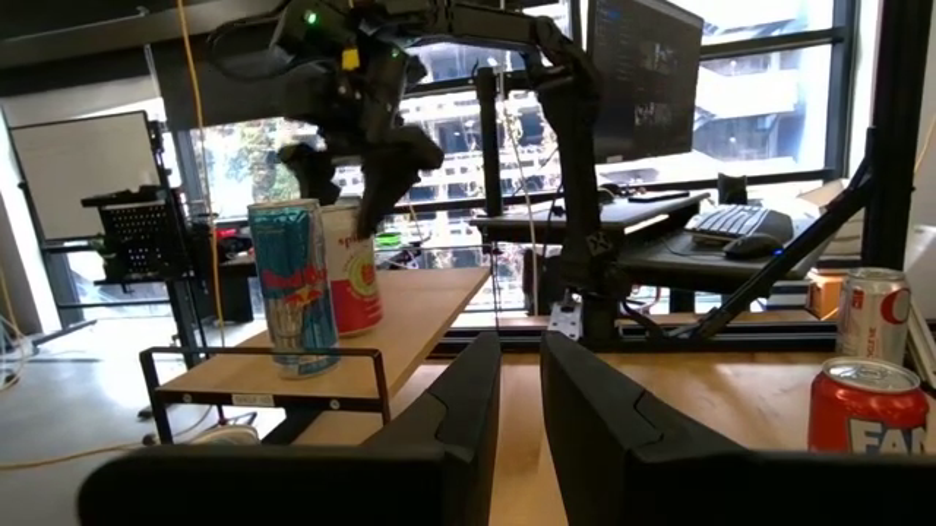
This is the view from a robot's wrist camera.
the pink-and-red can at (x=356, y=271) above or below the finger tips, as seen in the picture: Above
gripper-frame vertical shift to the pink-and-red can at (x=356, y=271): 9.6 cm down
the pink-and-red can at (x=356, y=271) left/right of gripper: Left
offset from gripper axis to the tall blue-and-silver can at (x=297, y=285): 14.1 cm left and 7.7 cm down
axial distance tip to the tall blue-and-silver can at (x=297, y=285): 22.9 cm
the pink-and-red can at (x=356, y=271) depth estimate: 43.4 cm
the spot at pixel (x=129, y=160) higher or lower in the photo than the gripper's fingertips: Higher
